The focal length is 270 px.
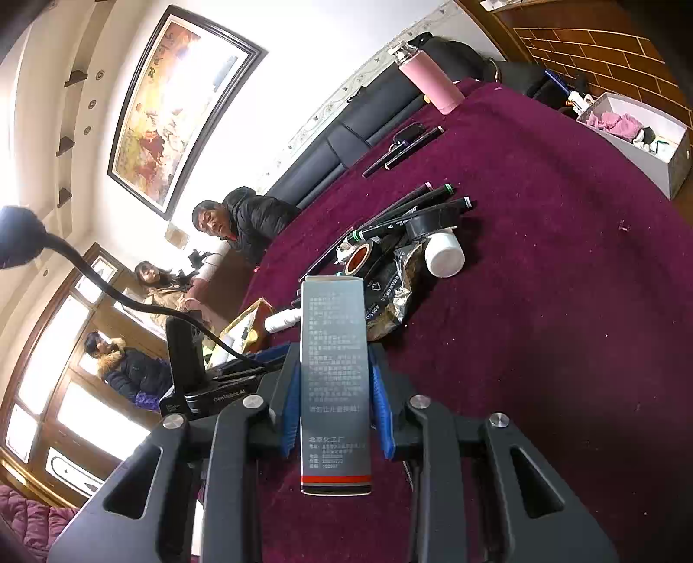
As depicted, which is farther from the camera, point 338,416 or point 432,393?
point 432,393

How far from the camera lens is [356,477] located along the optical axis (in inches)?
3.22

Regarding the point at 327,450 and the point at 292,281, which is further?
the point at 292,281

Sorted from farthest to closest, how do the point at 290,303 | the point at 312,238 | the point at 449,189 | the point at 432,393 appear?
the point at 312,238 → the point at 290,303 → the point at 449,189 → the point at 432,393

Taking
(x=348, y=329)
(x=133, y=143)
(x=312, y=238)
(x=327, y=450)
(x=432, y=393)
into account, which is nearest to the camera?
(x=327, y=450)

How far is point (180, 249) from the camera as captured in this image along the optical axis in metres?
2.486

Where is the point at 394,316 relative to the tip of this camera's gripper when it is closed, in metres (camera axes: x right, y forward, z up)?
(0.056, 0.117, 0.006)

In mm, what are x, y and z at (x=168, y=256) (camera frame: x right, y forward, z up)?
(-1842, 2569, 316)

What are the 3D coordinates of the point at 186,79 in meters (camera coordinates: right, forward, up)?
(-1.071, 1.297, 1.496)

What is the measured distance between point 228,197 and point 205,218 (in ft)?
0.512

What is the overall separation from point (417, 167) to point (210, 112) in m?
1.834

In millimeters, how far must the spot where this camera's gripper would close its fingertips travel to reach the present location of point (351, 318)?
28

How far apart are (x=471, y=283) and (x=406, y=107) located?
1.401 m

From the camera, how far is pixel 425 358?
20.4 cm

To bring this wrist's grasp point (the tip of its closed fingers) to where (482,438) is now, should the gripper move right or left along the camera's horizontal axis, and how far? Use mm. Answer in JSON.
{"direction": "right", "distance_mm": 44}

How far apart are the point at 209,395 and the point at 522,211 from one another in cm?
33.3

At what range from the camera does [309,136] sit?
1616 millimetres

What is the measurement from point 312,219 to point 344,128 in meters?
0.958

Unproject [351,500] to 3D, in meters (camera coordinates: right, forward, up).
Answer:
(0.014, 0.165, -0.176)

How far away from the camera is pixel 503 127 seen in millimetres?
264

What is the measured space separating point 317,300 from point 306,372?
1.26 inches

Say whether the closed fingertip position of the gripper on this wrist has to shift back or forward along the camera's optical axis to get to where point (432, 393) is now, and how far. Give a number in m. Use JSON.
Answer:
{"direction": "forward", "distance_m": 0.050}

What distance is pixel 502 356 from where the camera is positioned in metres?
0.150

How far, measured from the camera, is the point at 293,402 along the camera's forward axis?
0.087m

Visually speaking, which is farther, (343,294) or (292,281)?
(292,281)

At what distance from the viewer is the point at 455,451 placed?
0.177 feet

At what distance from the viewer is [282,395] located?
8.2 cm
